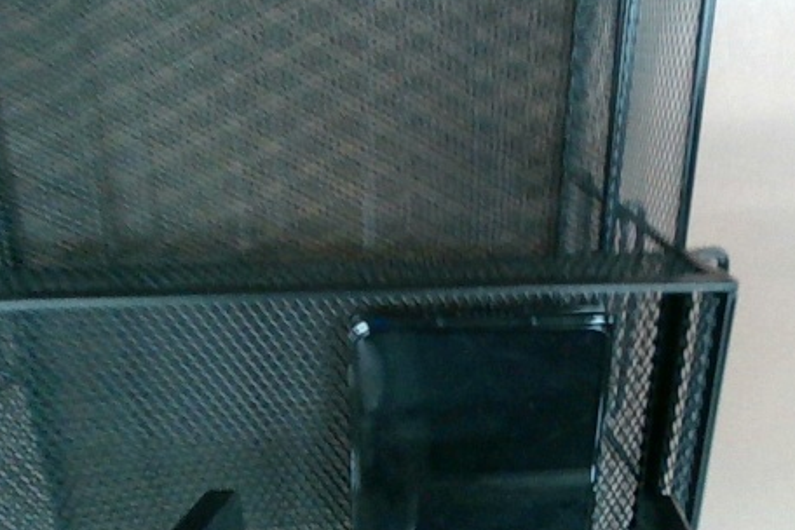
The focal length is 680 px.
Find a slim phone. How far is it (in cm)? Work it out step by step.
Pixel: (480, 407)
Opposite edges: (353, 494), (591, 494)
Size in the image = 591 − 353 = 238 px
Real size ≈ 7.1 cm
Distance = focal length × real size / size in the image = 680 × 7.1 / 238 = 20.3 cm
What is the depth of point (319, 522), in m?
0.209
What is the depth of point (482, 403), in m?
0.186
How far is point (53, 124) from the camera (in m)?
0.266
